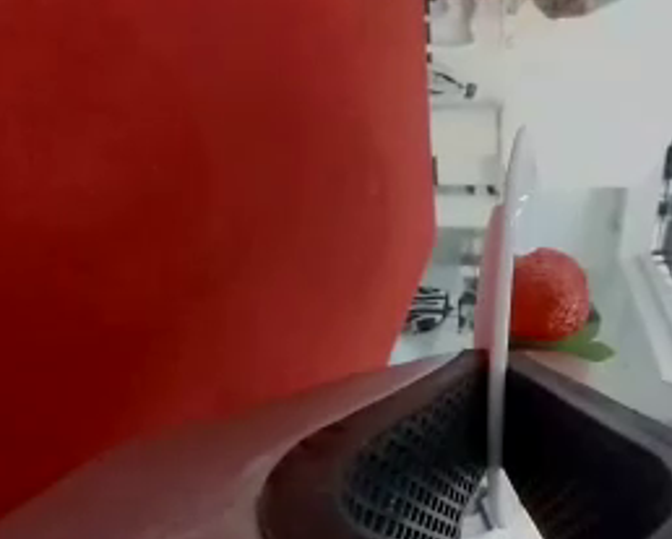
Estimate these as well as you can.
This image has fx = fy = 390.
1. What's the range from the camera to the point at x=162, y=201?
Approx. 6.9 in
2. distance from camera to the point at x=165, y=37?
Approx. 6.1 in
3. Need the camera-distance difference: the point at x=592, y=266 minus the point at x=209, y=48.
Approx. 184.4 in
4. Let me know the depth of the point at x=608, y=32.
Approx. 80.8 in
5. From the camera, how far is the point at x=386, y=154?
Approx. 16.9 in
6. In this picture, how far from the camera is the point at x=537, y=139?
Approx. 107.7 in
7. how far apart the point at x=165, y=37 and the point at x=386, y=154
Approx. 12.1 in
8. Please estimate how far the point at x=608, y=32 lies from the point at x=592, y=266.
Approx. 146.6 in
